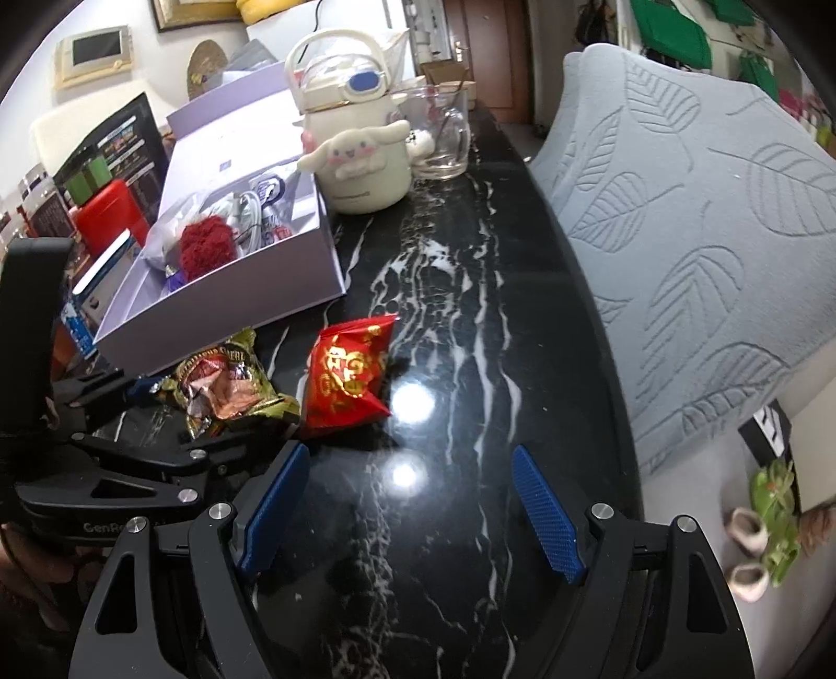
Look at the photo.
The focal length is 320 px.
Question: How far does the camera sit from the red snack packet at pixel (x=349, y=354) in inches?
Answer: 6.2 in

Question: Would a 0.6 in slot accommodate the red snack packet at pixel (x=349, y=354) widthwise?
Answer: no

